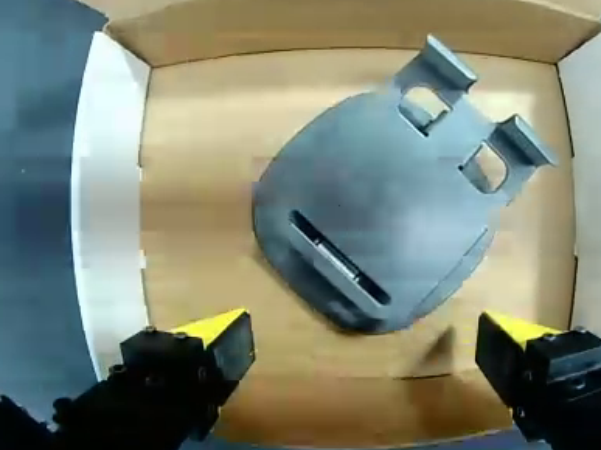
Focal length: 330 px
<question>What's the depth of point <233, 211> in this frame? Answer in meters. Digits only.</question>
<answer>0.12</answer>
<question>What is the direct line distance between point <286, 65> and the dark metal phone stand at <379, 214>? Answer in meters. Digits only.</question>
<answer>0.07</answer>
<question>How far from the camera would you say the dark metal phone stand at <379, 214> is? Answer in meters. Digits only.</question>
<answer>0.09</answer>
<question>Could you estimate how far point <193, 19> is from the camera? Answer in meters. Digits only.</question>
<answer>0.10</answer>
